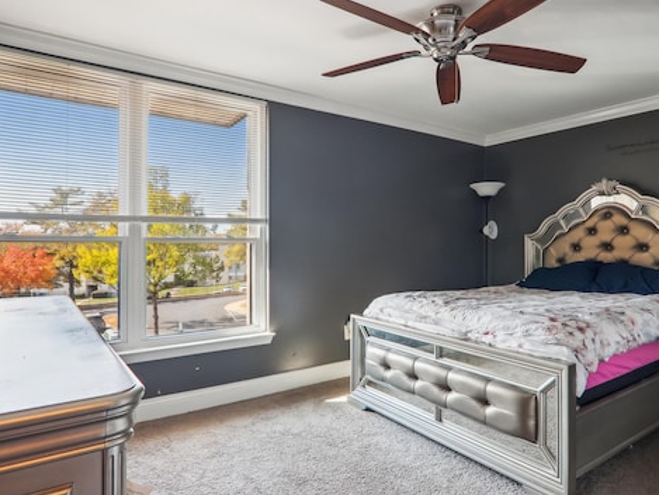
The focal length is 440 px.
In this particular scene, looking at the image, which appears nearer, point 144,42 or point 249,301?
point 144,42

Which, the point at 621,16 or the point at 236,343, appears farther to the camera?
the point at 236,343

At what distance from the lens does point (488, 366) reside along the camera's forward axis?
6.82ft

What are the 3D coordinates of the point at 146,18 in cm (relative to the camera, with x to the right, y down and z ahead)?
(-96, -121, 246)

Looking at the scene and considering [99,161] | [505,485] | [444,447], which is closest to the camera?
[505,485]

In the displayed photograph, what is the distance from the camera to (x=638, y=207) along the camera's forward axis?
3368mm

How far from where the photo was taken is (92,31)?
263 centimetres

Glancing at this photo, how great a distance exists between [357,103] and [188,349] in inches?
92.2

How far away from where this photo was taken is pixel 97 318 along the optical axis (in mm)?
2944

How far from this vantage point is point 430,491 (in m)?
1.98

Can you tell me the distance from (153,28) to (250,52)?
547mm

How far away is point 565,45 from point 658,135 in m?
1.54

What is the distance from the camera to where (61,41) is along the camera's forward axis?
2741mm

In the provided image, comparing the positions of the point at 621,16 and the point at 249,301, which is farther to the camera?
the point at 249,301

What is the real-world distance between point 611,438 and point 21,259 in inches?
131

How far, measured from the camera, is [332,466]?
225 centimetres

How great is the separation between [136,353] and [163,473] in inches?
34.9

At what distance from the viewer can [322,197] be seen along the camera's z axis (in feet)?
12.0

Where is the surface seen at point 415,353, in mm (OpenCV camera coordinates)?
(506, 618, 2508)

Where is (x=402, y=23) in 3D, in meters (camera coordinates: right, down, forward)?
(0.32, -0.95, 1.85)

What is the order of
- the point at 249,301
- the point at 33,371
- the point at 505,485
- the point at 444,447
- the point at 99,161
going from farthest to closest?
the point at 249,301, the point at 99,161, the point at 444,447, the point at 505,485, the point at 33,371

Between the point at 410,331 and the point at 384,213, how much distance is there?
5.39ft

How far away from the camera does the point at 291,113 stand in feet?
11.6
